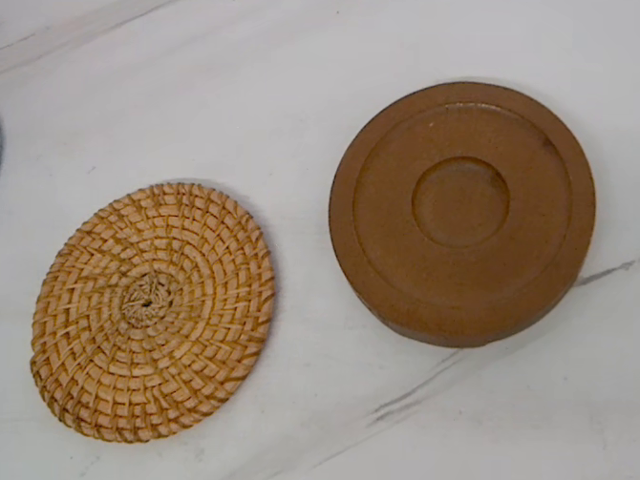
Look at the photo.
The estimated depth of the brown wooden disc near x=460, y=191 from the camera is 0.270 meters.
The brown wooden disc near x=460, y=191 has a width of 0.107 meters.
The photo places the woven tan disc near x=155, y=299 at a depth of 0.270 meters.
